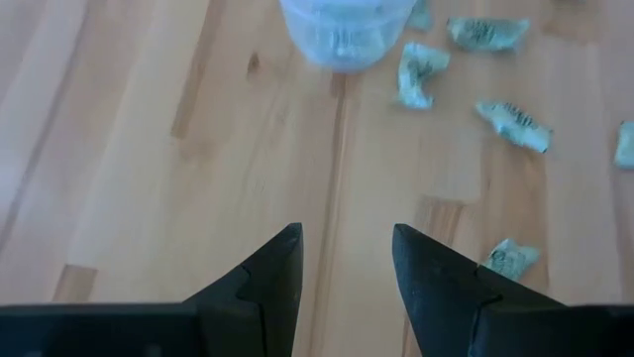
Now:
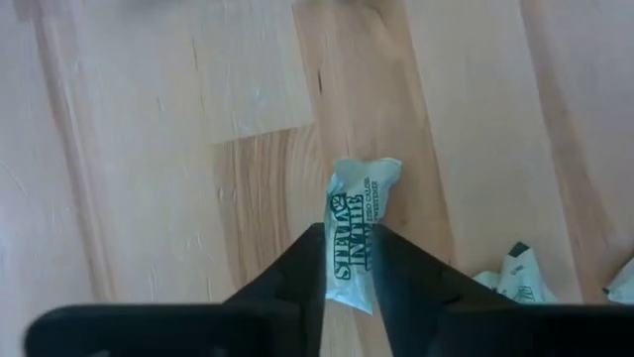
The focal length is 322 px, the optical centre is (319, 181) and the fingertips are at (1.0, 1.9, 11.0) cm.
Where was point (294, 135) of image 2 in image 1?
[465, 210]
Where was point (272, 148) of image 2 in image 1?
[451, 216]
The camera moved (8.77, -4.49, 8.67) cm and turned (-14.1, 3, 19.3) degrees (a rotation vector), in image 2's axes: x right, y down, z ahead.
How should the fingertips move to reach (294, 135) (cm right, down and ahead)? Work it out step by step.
Match in image 1: (465, 210)
Lens distortion: small
Without the rotation = (465, 210) rotated by (14.1, -3, -19.3) degrees = (437, 84)
Disparity in x = 437 − 294 = 143 px
Pixels from centre = 437 − 319 = 118 px
Depth = (focal length × move right − pixels from centre × move ahead) / disparity = (322 × 8.77 − 118 × 8.67) / 143 = (2823.94 − 1023.06) / 143 = 1800.88 / 143 = 12.6 cm
Right of the camera = (x − centre x) × depth / focal length = (294 − 319) × 12.6 / 322 = -1.0 cm
Down from the camera = (y − centre y) × depth / focal length = (135 − 181) × 12.6 / 322 = -1.8 cm
From the fingertips = (right, down, depth) − fingertips = (-1.0, -1.8, 12.6) − (1.0, 1.9, 11.0) = (-2.0, -3.7, 1.6) cm
Between the fingers? no
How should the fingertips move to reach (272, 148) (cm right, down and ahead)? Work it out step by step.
Match in image 1: (451, 216)
Lens distortion: small
Without the rotation = (451, 216) rotated by (14.1, -3, -19.3) degrees = (425, 95)
Disparity in x = 425 − 272 = 153 px
Pixels from centre = 425 − 319 = 106 px
Depth = (focal length × move right − pixels from centre × move ahead) / disparity = (322 × 8.77 − 106 × 8.67) / 153 = (2823.94 − 919.02) / 153 = 1904.92 / 153 = 12.5 cm
Right of the camera = (x − centre x) × depth / focal length = (272 − 319) × 12.5 / 322 = -1.8 cm
Down from the camera = (y − centre y) × depth / focal length = (148 − 181) × 12.5 / 322 = -1.3 cm
From the fingertips = (right, down, depth) − fingertips = (-1.8, -1.3, 12.5) − (1.0, 1.9, 11.0) = (-2.8, -3.2, 1.5) cm
Between the fingers? no
